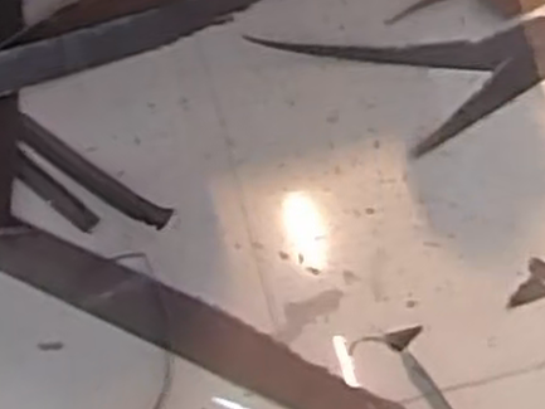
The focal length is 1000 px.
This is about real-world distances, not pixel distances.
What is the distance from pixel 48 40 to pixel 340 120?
0.218 meters

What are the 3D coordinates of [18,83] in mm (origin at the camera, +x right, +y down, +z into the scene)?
(-182, -87, 702)

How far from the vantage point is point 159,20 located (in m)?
0.725

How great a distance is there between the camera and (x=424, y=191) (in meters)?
0.717

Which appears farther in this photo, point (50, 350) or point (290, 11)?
point (290, 11)

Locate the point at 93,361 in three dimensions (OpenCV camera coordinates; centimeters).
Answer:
(-12.0, 10.6, 66.7)

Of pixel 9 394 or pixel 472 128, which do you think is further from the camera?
pixel 472 128

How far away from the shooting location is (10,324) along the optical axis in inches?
26.39

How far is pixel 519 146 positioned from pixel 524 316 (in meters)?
0.123

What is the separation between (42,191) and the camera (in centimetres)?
68.5

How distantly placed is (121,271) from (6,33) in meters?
0.197

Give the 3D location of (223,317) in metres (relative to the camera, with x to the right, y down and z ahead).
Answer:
(-0.034, 0.077, 0.678)

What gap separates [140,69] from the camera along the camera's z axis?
71.8 centimetres

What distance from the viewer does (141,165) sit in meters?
0.703

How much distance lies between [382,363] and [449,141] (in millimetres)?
169

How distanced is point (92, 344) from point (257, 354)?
11.1cm

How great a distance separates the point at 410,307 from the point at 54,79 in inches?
11.75

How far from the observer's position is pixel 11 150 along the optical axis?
689 mm

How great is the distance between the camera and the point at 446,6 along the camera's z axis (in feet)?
2.461

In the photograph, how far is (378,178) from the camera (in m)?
0.709
